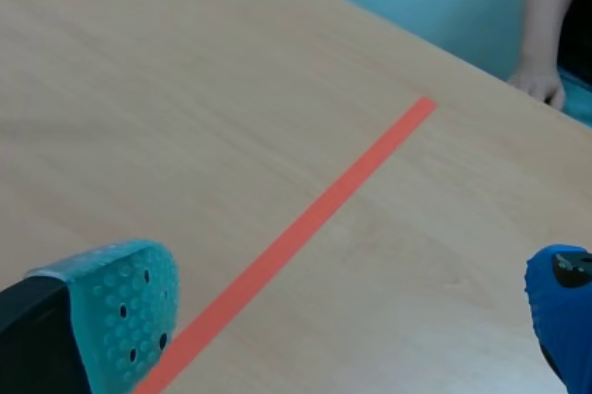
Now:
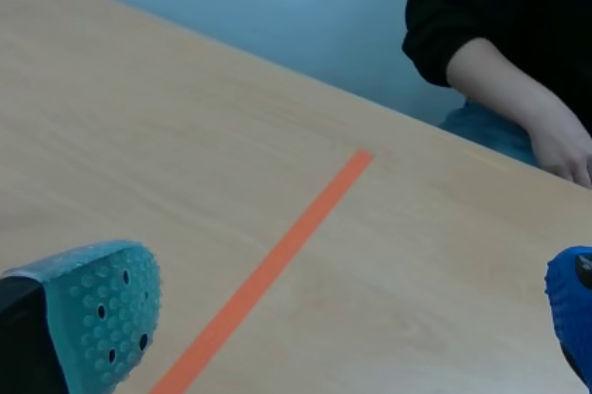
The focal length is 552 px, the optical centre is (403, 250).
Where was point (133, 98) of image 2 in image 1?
[202, 21]
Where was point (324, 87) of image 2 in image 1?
[393, 29]
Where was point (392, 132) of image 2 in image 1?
[458, 82]
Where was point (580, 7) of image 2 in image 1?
out of view
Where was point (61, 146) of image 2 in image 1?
[128, 62]
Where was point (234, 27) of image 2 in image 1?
out of view
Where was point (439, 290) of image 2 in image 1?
[494, 248]
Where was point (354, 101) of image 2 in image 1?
[422, 46]
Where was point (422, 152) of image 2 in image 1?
[488, 105]
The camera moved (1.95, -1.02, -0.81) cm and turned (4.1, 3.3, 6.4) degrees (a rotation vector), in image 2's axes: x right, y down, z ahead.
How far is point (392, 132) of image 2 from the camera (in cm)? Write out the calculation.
In image 1: (458, 82)
Lens distortion: small
Without the rotation = (458, 82) rotated by (-4.1, -3.3, -6.4) degrees = (409, 122)
Disparity in x = 409 - 392 = 17 px
Pixels from centre = 409 - 403 = 6 px
Depth = (focal length * move right - pixels from centre * move ahead) / disparity = (552 * 1.95 - 6 * (-0.81)) / 17 = (1076.4 - (-4.86)) / 17 = 1081.26 / 17 = 63.6 cm
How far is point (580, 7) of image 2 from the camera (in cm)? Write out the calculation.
In image 1: out of view, so can't triangulate
Depth: about 76.2 cm
